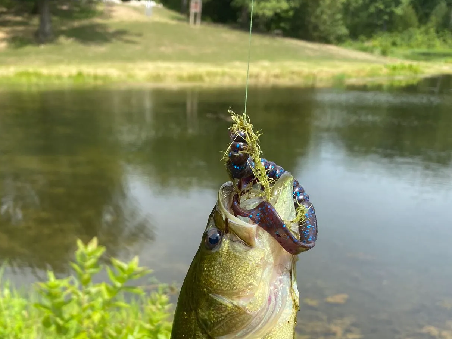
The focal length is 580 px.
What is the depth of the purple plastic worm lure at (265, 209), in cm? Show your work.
Endpoints: (226, 160), (315, 242)
Physical size ~ 7.2 cm
Size in pixels = sqrt((315 - 226)**2 + (242 - 160)**2) = 121 px
Depth = focal length * physical size / size in pixels = 580 * 7.2 / 121 = 34.5 cm
